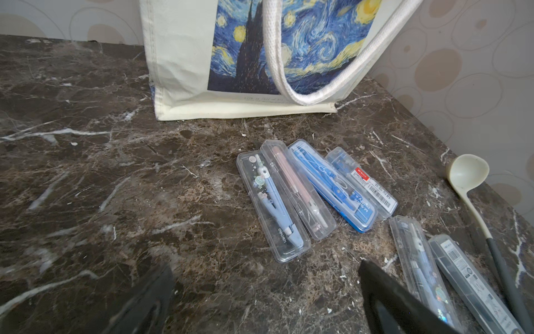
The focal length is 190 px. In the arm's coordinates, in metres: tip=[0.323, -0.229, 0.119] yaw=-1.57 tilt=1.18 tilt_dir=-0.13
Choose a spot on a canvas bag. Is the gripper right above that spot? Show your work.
Canvas bag: at (179, 57)
Spot straight below the gripper: (230, 298)
Error right in the image ≈ -0.094 m
Error up in the image ≈ 0.192 m
Image right, in the arm's axes = (cos(yaw), sin(yaw)) = (cos(-1.57), sin(-1.57)) = (0.001, -1.000)
Image up, in the arm's axes = (-sin(yaw), cos(yaw)) = (1.000, 0.001)
Move = error right × image right + error up × image up = -0.094 × (0.001, -1.000) + 0.192 × (1.000, 0.001) = (0.192, 0.094) m
New position = tip + move = (0.323, -0.229) + (0.192, 0.094) = (0.515, -0.135) m
Length of the move = √(0.192² + 0.094²) = 0.214 m
Lined up (within 0.02 m)? 0.214 ≥ 0.02, so no
